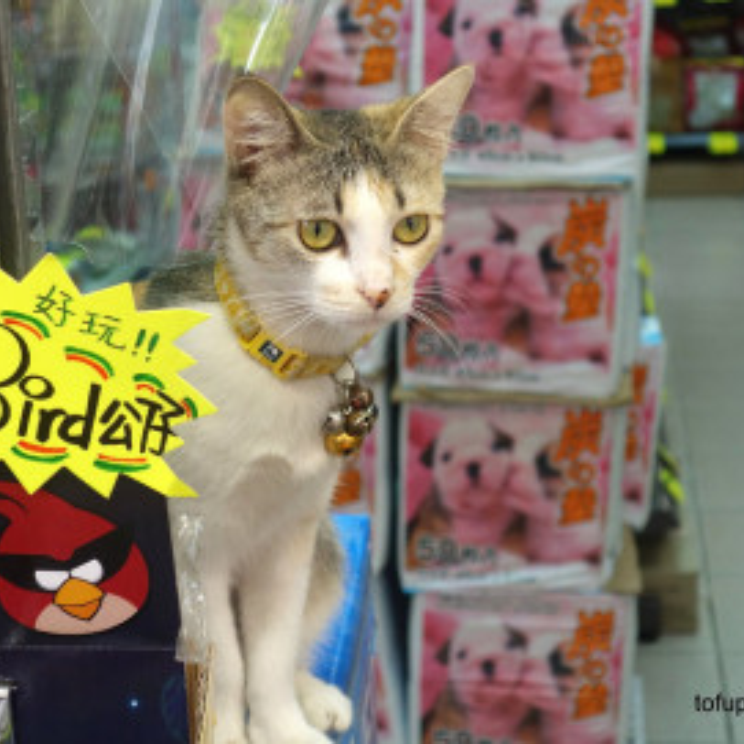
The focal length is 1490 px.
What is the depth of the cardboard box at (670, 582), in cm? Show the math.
Edges: (673, 530), (679, 636)
Actual span ≈ 26.6 cm
Span in pixels = √((679 − 673)² + (636 − 530)²) = 106 px
Depth = focal length × actual span ÷ span in pixels = 1490 × 26.6 ÷ 106 = 373.9 cm
